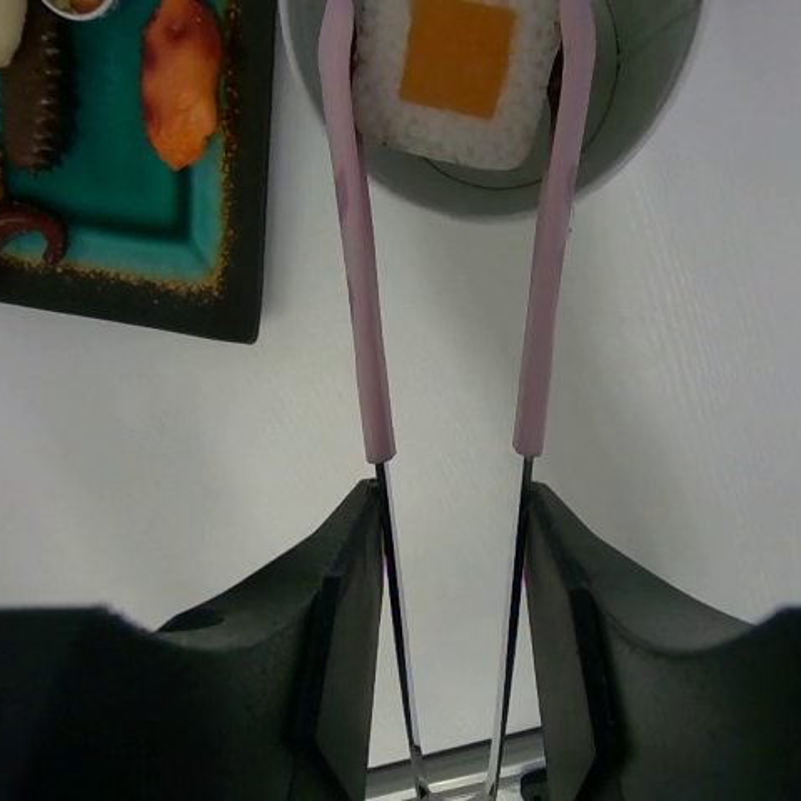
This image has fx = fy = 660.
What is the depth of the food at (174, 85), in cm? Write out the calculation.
Physical span ≈ 3.3 cm
Edges: (142, 85), (217, 85)
Apparent span = 217 − 142 = 75 px
Depth = focal length × physical span ÷ apparent span = 660 × 3.3 ÷ 75 = 29.0 cm
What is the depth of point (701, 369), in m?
0.343
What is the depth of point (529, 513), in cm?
13.0
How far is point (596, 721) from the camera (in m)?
0.069
